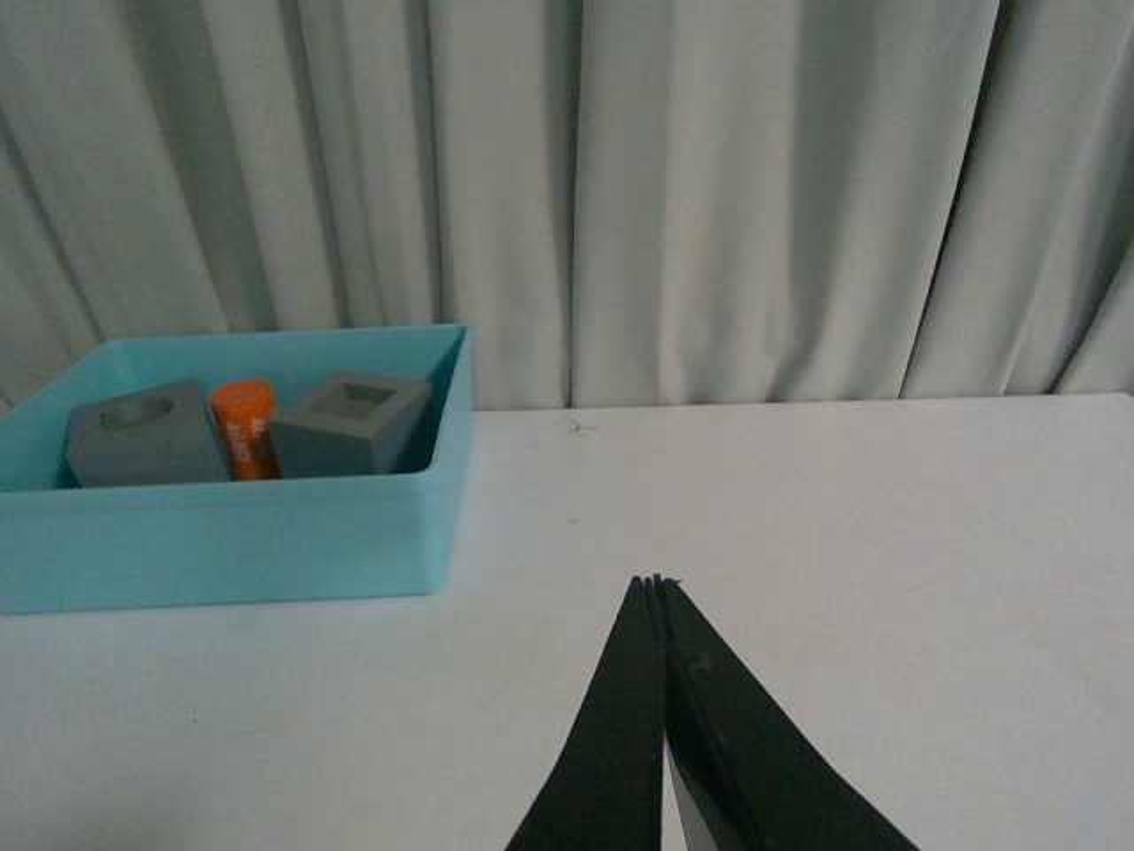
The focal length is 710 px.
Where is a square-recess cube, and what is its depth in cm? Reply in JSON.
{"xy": [360, 424], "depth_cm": 50.1}
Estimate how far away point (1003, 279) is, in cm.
60.8
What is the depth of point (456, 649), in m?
0.43
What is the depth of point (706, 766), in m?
0.07
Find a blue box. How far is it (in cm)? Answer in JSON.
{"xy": [351, 536], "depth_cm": 43.8}
